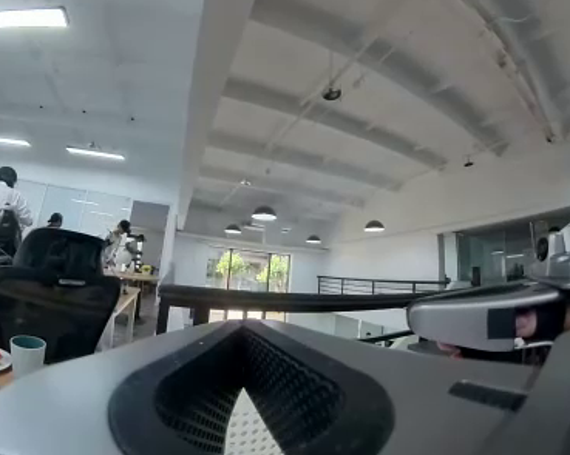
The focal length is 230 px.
Of pixel 247,190 and pixel 366,30, the one farther from the camera is pixel 247,190.
Measured in 3D, the distance from pixel 85,130 to pixel 47,60 is 2.15 m.
The range from the camera to pixel 85,130 is 3.70 m.
The scene depth at pixel 301,182 is 6.21 m.
Pixel 47,60 and pixel 162,121 differ in depth, and the closer of them is pixel 47,60.
Pixel 237,219 lies at roughly 6.14 m from the camera.
